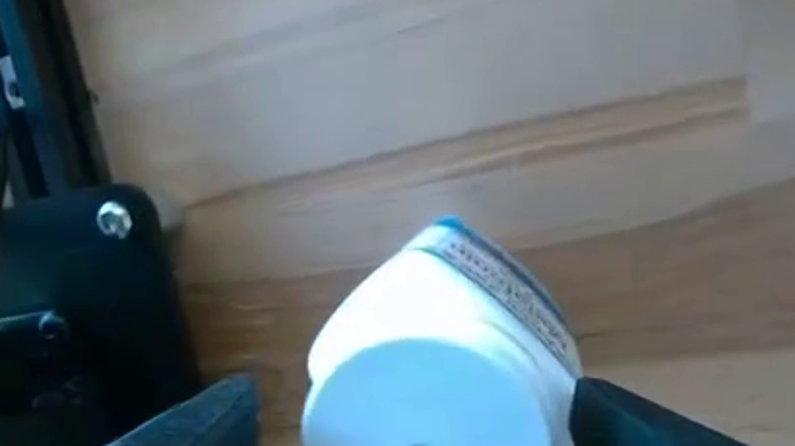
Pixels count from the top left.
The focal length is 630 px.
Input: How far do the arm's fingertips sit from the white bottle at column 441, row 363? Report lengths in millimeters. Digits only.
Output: 13
